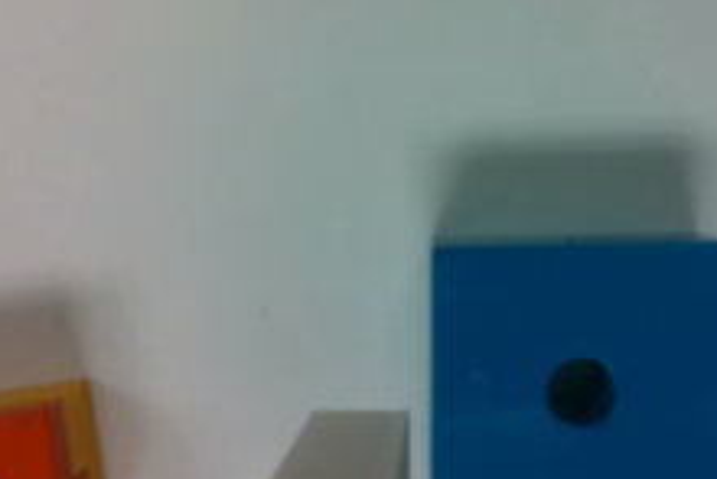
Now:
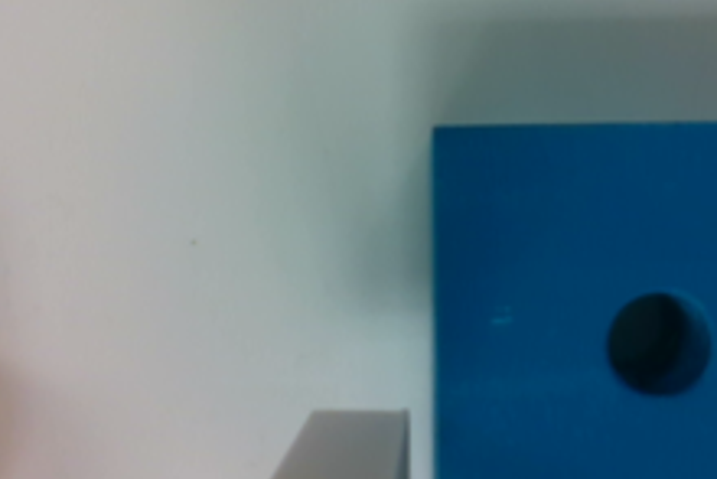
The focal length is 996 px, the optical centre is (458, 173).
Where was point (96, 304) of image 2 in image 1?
[196, 354]
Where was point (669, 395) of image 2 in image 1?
[587, 426]
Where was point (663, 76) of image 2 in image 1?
[594, 194]
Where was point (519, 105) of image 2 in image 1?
[493, 215]
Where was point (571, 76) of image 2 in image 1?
[530, 194]
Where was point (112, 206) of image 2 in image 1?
[207, 286]
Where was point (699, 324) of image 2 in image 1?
[609, 377]
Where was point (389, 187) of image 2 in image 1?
[400, 272]
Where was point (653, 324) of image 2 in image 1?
[583, 372]
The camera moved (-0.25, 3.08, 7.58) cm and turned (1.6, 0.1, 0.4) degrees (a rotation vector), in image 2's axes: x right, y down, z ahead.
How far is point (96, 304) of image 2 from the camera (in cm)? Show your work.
Match in image 1: (196, 354)
Lens distortion: small
Without the rotation = (196, 354) rotated by (-1.6, -0.1, -0.4) degrees = (194, 385)
Parallax in x = 194 - 96 = 98 px
Pixels from centre = 194 - 458 = -264 px
Depth = (focal length · move right - pixels from centre · move ahead) / parallax = (996 · (-0.25) - (-264) · 7.58) / 98 = (-249 - (-2001.12)) / 98 = 1752.12 / 98 = 17.9 cm
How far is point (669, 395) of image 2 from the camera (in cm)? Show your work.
Match in image 1: (587, 426)
Lens distortion: small
Without the rotation = (587, 426) rotated by (-1.6, -0.1, -0.4) degrees = (588, 455)
Parallax in x = 588 - 669 = -81 px
Pixels from centre = 588 - 458 = 130 px
Depth = (focal length · move right - pixels from centre · move ahead) / parallax = (996 · (-0.25) - 130 · 7.58) / (-81) = (-249 - 985.4) / (-81) = -1234.4 / (-81) = 15.2 cm
